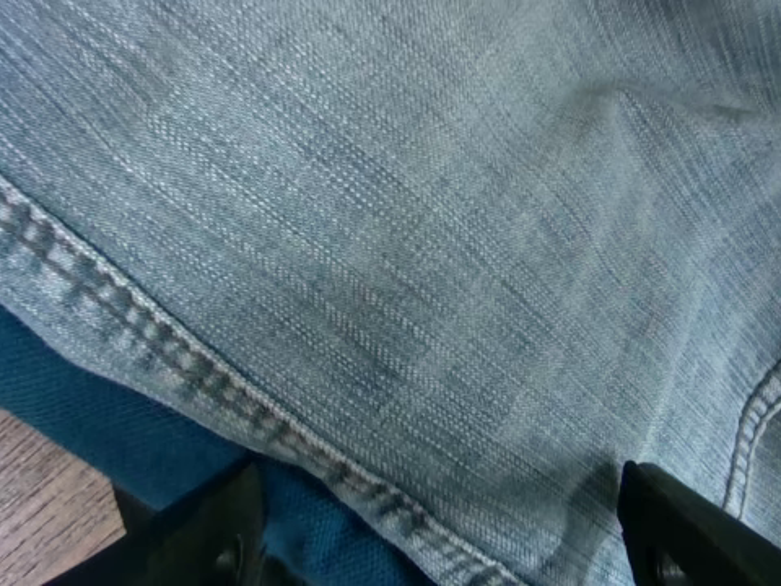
Along the horizontal axis, is the denim @ column 345, row 259 left of the end effector?
A. Yes
B. No
A. Yes
Relative to the photo, should the stitched hem @ column 443, row 552 be pushed down or up so it arrives at the denim @ column 345, row 259?
A. up
B. down
A. up
